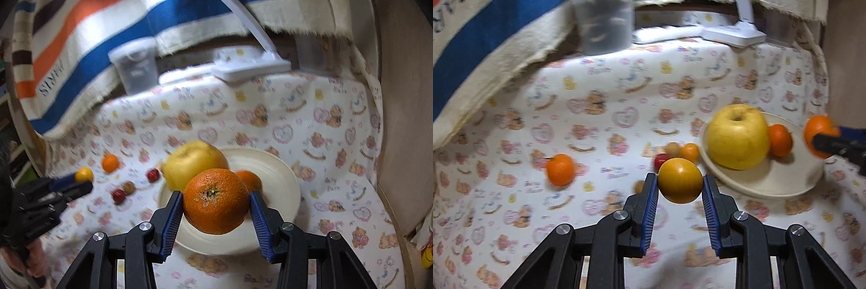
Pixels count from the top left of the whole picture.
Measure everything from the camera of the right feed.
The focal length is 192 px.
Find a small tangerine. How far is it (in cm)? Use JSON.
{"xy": [780, 139], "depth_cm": 23.9}
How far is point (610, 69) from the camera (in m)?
0.23
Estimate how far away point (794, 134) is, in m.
0.29
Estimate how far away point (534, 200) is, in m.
0.19
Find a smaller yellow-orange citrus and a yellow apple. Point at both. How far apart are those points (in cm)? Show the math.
Smaller yellow-orange citrus: at (680, 179), depth ≈ 10.8 cm
Yellow apple: at (736, 136), depth ≈ 20.6 cm
Difference in the image plane ≈ 6.7 cm
Depth difference = 20.6 - 10.8 = 9.8 cm
Distance = √(difference in the image plane² + depth difference²) = √(6.7² + 9.8²) = 11.9 cm
